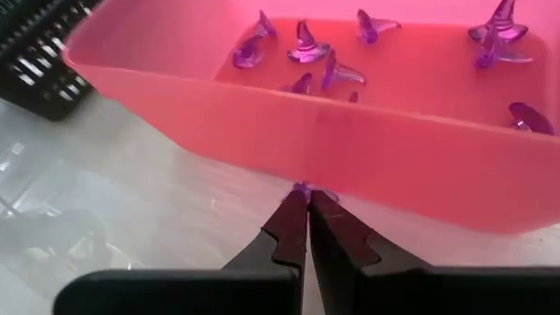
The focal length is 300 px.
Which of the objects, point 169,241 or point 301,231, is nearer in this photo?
point 301,231

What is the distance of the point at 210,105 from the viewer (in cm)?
9.6

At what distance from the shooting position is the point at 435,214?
0.358 ft

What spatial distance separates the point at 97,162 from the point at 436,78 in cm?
19.0

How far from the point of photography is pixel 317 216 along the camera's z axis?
0.089 metres

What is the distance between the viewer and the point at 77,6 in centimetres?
18.0

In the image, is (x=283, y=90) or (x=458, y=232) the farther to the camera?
(x=283, y=90)

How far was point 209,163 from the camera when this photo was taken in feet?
0.512

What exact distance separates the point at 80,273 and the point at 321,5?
0.190 meters

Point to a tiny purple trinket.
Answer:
[303,188]

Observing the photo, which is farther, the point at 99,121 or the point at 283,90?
the point at 99,121

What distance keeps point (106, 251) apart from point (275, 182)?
0.286 ft

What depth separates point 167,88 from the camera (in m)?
0.096

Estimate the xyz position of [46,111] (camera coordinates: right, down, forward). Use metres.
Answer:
(-0.146, -0.029, 0.190)

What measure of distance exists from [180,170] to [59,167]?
87 millimetres

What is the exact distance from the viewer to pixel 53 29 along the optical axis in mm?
174

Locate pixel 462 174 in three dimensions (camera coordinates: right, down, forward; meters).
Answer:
(0.048, 0.005, 0.078)

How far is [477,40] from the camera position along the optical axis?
147mm
